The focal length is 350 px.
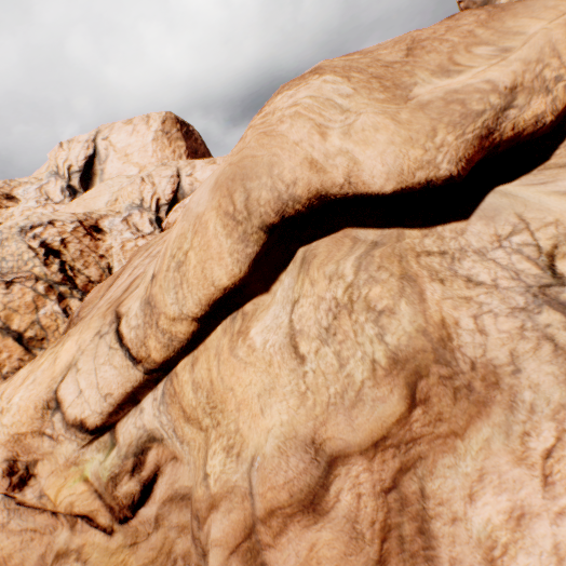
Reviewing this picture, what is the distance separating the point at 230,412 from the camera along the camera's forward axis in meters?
6.77

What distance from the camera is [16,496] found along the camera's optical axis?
30.1ft

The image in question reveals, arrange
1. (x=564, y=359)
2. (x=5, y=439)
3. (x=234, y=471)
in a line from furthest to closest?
1. (x=5, y=439)
2. (x=234, y=471)
3. (x=564, y=359)

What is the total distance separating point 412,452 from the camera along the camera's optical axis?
5.53 m

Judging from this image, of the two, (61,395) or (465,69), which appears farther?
(61,395)

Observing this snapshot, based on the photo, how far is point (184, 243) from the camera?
700 cm

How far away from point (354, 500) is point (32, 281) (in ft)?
119

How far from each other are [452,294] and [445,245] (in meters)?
1.08

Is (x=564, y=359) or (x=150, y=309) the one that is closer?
(x=564, y=359)

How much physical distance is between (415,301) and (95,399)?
730 cm

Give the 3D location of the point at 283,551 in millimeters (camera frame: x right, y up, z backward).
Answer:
(12, -4426, -5876)

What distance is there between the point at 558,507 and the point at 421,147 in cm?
516

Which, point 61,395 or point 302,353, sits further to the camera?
point 61,395

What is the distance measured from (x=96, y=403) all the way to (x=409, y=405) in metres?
6.83

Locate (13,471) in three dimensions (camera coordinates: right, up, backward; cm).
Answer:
(-664, -462, -875)

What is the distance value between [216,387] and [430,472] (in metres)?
3.95

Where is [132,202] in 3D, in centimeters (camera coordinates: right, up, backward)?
(-1850, 1000, -4234)

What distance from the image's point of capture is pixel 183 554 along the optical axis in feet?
26.1

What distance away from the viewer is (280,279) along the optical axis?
726 cm

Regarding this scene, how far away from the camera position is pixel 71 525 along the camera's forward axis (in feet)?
30.1

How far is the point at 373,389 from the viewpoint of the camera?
19.9 feet

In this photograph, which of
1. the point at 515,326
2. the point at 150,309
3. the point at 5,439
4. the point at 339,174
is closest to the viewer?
the point at 515,326

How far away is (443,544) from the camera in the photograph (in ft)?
16.1
